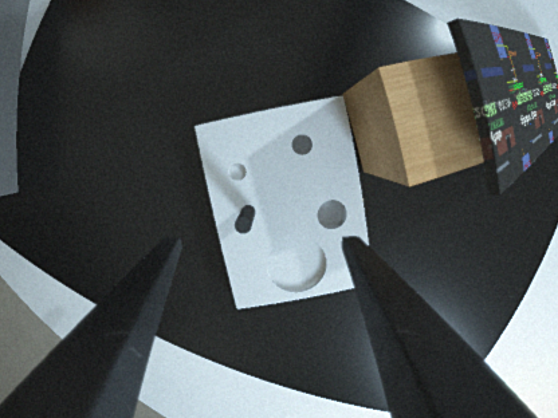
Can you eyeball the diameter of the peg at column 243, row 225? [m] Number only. 0.010
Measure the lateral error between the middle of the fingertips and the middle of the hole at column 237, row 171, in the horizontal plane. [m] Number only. 0.028
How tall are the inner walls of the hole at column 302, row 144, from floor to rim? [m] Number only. 0.011
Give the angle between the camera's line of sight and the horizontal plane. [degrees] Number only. 79
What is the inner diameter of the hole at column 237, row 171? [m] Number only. 0.012
